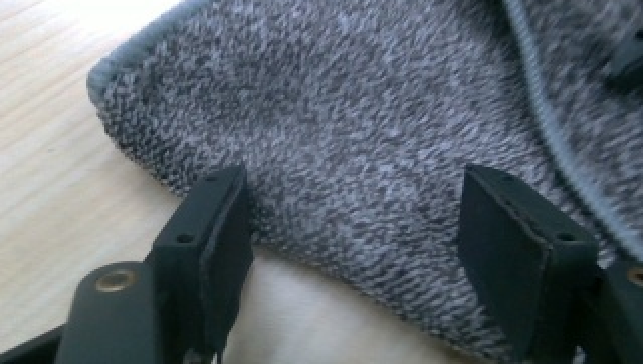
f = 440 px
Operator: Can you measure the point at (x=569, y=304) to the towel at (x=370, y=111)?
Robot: 6.0 cm
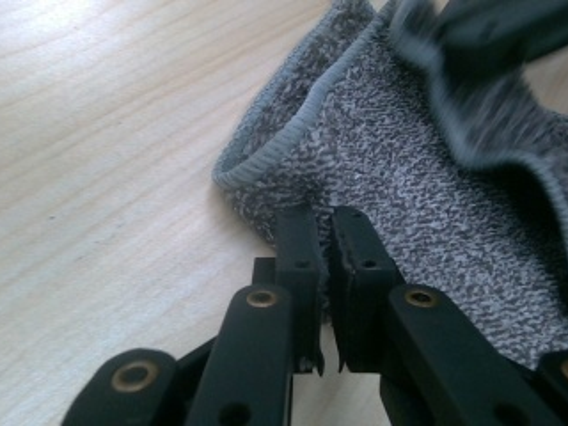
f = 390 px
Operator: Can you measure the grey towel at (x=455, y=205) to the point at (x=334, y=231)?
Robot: 5.5 cm
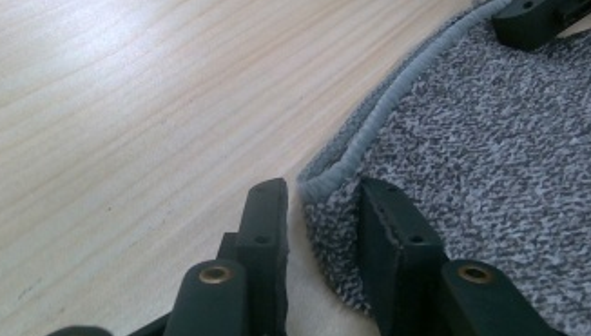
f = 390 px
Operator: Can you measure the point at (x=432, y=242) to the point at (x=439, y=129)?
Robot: 5.7 cm
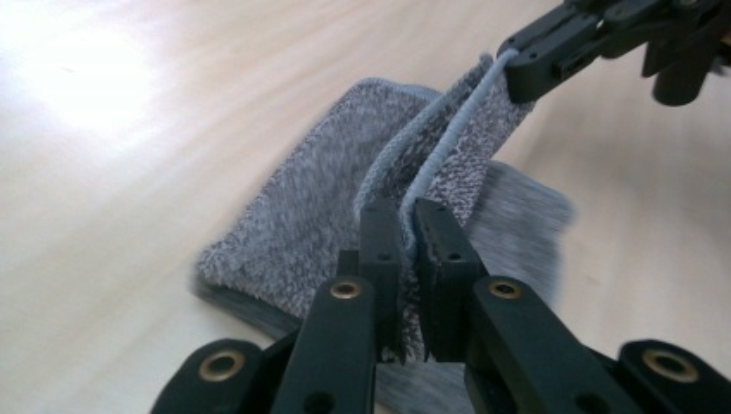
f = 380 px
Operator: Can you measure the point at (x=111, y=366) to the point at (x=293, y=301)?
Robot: 7.1 cm
